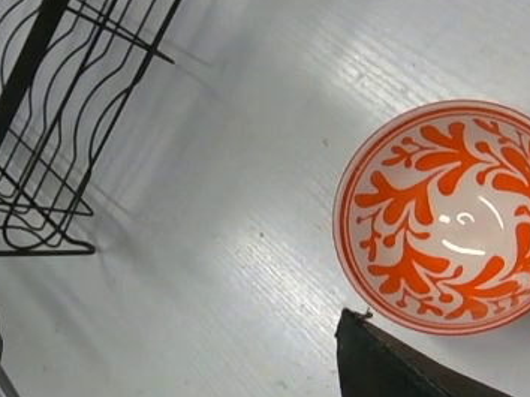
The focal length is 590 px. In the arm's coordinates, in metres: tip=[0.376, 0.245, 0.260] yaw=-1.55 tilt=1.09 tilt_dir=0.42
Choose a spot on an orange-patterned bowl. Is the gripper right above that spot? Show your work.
Orange-patterned bowl: pixel (460, 204)
Where the gripper would land: (400, 314)
Error right in the image ≈ 0.023 m
Error up in the image ≈ 0.060 m
Image right, in the arm's axes = (cos(yaw), sin(yaw)) = (cos(-1.55), sin(-1.55)) = (0.021, -1.000)
Image up, in the arm's axes = (-sin(yaw), cos(yaw)) = (1.000, 0.021)
Move = error right × image right + error up × image up = 0.023 × (0.021, -1.000) + 0.060 × (1.000, 0.021) = (0.060, -0.022) m
New position = tip + move = (0.376, 0.245) + (0.060, -0.022) = (0.436, 0.223) m
Distance to move = √(0.060² + (-0.022)²) = 0.064 m
Lined up (within 0.02 m)? 0.064 ≥ 0.02, so no
